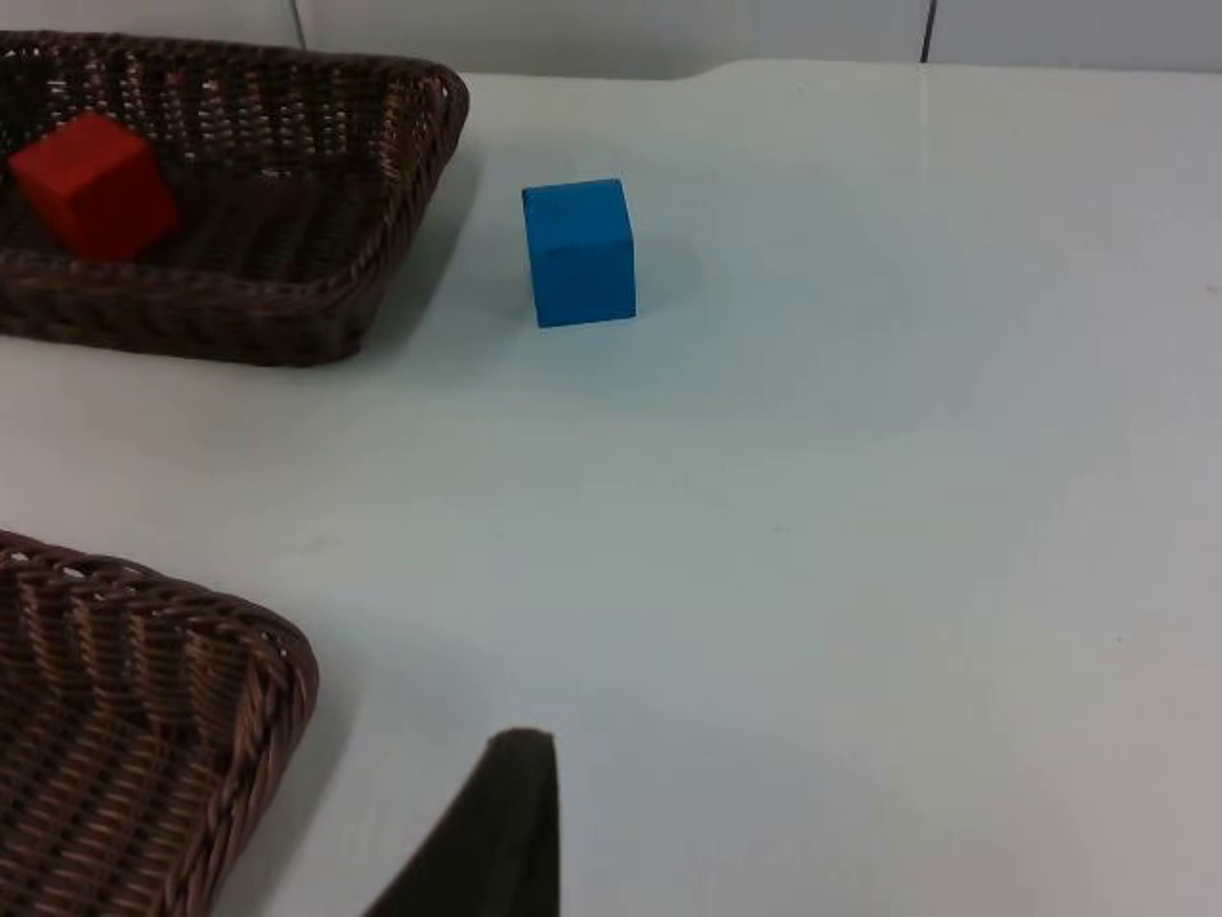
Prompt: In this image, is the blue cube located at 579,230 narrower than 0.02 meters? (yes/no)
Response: No.

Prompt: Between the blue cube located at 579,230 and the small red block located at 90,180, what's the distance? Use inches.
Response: I'd say 9.2 inches.

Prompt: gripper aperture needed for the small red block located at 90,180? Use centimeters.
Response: Looks like 6.4 centimeters.

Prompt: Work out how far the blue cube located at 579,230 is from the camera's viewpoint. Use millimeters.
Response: 552 millimeters.

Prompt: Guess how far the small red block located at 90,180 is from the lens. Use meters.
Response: That's 0.559 meters.

